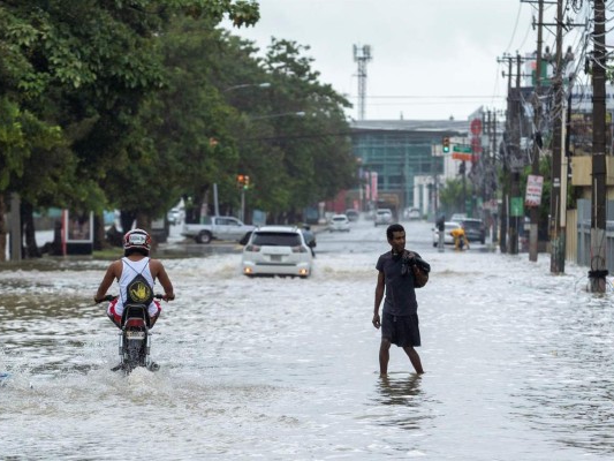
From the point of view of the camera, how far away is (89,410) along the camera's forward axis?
1477 cm

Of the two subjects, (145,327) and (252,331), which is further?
(252,331)

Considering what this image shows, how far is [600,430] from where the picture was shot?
13.7 metres

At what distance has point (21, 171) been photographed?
46993mm

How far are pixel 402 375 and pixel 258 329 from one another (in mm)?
8286

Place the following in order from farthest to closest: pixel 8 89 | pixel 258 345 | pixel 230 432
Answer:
pixel 8 89, pixel 258 345, pixel 230 432

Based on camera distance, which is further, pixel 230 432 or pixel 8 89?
pixel 8 89

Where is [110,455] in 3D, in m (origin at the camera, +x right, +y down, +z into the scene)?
(-1.41, 1.61, 12.05)

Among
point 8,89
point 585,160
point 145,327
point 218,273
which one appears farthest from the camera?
point 585,160

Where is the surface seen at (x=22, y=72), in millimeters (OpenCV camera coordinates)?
(-5822, -3241, 34549)

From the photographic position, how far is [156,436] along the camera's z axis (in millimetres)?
13121

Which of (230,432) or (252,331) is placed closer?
(230,432)

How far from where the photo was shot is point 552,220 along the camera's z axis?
2070 inches

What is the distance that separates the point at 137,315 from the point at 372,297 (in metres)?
20.9

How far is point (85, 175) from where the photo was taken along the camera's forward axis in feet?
188

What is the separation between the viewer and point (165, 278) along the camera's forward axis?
17.0m

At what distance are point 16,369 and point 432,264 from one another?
44.7 metres

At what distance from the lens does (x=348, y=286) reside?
43.1 metres

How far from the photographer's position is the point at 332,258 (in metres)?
68.5

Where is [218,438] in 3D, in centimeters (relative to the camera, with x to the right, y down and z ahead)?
(-68, 160, 1302)

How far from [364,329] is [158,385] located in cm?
1041

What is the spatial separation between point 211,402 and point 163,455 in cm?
346

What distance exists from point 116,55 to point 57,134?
896 cm
